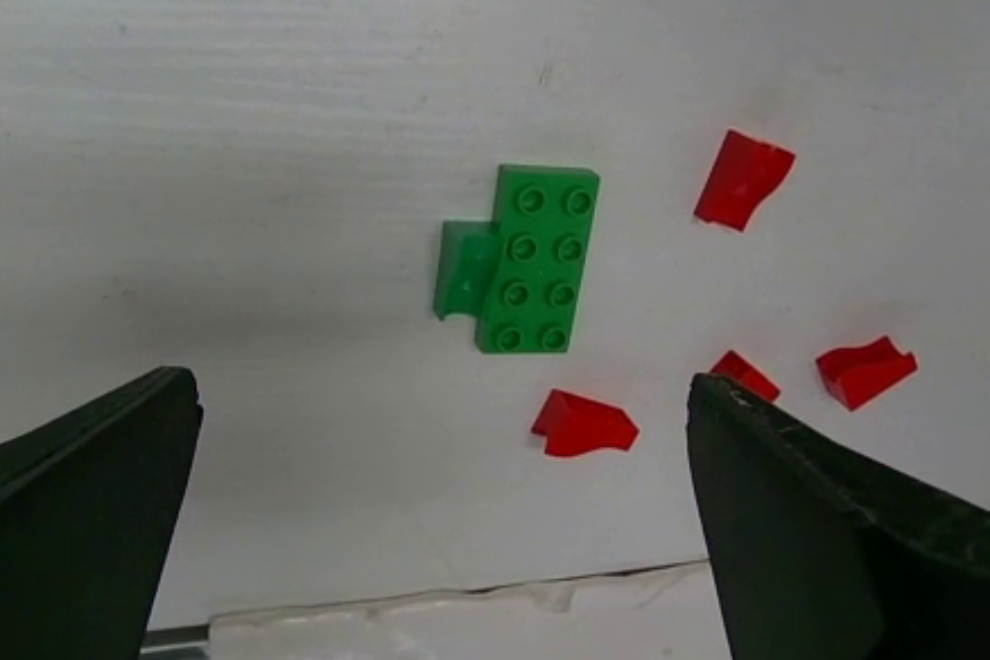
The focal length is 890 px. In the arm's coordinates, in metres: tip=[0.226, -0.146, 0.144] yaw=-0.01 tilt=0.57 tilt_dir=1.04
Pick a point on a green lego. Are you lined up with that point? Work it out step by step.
Green lego: at (514, 270)
Going straight down, the gripper lands at: (320, 179)
Error right in the image ≈ 0.059 m
Error up in the image ≈ -0.032 m
Image right, in the arm's axes = (cos(yaw), sin(yaw)) = (cos(-0.01), sin(-0.01)) = (1.000, -0.010)
Image up, in the arm's axes = (-sin(yaw), cos(yaw)) = (0.010, 1.000)
Move = error right · image right + error up · image up = 0.059 · (1.000, -0.010) + (-0.032) · (0.010, 1.000) = (0.059, -0.033) m
Target = tip + move = (0.226, -0.146) + (0.059, -0.033) = (0.285, -0.179) m
Length of the move = √(0.059² + (-0.033)²) = 0.068 m
Lined up (within 0.02 m)? 0.068 ≥ 0.02, so no
